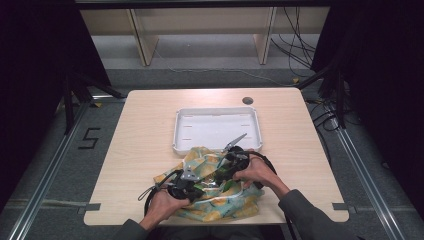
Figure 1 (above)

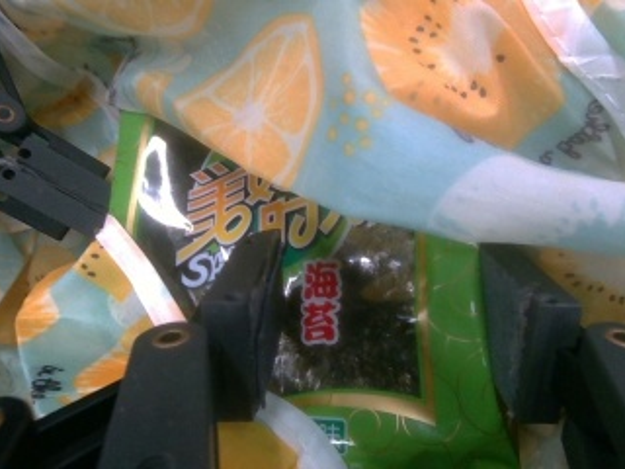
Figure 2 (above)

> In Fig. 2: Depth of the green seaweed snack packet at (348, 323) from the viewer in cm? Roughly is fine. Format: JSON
{"result_cm": 11}
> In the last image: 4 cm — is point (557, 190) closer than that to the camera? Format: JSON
{"result": false}
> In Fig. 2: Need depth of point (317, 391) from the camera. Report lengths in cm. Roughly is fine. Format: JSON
{"result_cm": 11}
